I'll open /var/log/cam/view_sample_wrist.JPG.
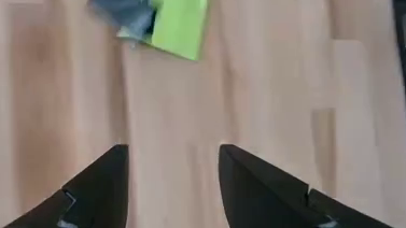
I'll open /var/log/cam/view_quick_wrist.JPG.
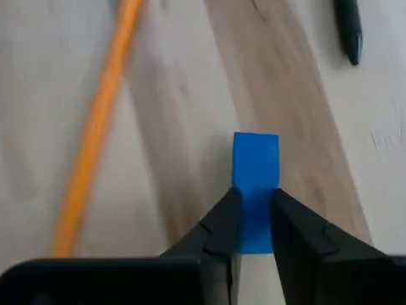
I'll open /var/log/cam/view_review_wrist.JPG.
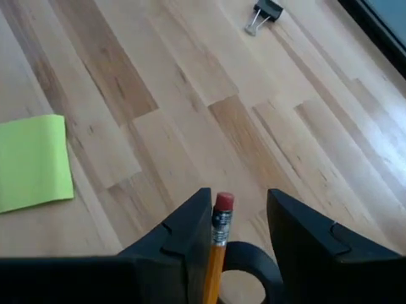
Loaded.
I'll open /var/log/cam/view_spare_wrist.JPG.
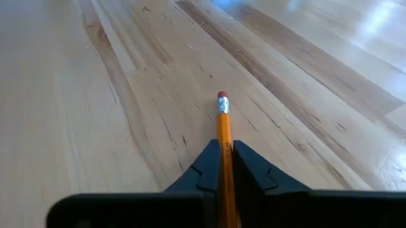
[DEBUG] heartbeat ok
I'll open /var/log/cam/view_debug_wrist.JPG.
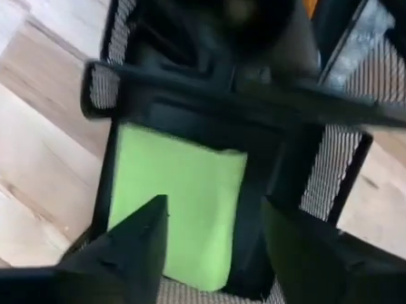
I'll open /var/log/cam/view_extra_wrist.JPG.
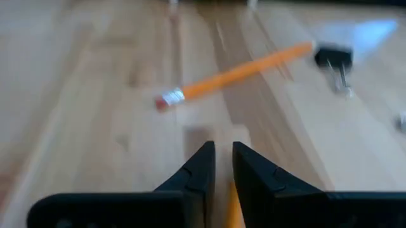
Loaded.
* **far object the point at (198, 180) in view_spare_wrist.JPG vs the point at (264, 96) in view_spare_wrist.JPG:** The point at (264, 96) in view_spare_wrist.JPG
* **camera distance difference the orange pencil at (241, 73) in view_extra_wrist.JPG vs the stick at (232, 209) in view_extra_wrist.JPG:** 8 cm
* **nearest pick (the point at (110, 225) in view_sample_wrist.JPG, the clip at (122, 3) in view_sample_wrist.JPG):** The point at (110, 225) in view_sample_wrist.JPG
